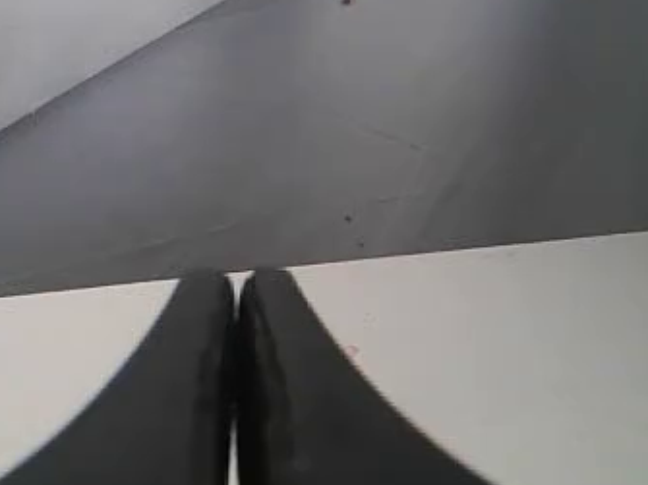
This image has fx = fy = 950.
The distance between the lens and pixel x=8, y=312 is 650 mm.
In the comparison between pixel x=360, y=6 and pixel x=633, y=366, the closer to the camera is pixel x=633, y=366.
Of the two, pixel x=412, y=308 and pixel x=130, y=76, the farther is pixel x=130, y=76.
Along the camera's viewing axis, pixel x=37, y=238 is 915 mm out.
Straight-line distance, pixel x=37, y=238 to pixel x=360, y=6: 383 mm.
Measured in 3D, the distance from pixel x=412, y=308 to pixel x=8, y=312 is 273 mm.
